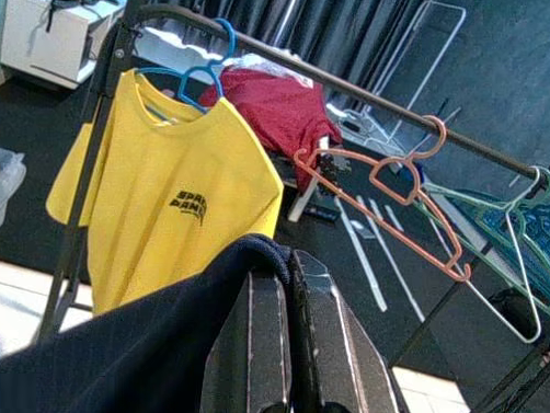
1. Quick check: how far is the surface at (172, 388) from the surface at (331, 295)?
4.5 cm.
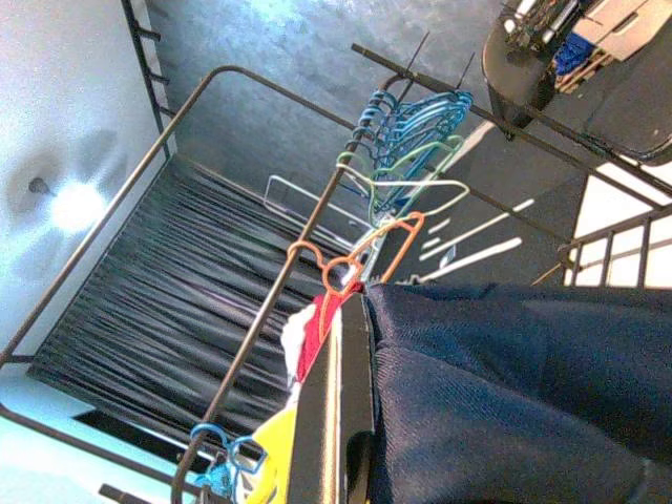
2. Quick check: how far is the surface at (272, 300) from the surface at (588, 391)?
71.9 cm.
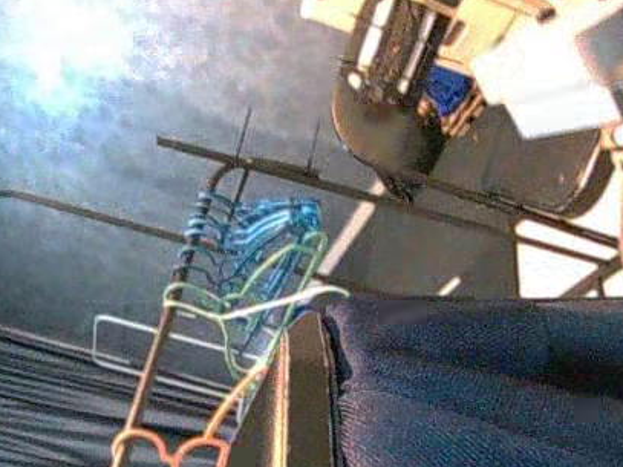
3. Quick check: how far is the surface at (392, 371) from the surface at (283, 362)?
1.4 cm.
